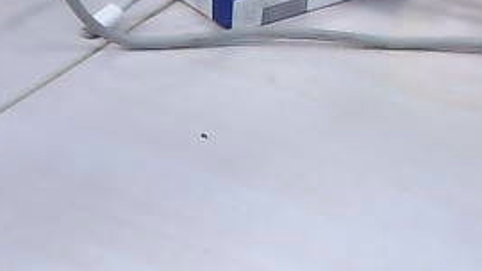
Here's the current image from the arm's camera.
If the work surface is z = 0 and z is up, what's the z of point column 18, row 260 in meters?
Its height is 0.000 m.
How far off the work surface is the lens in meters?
It's 0.227 m up.
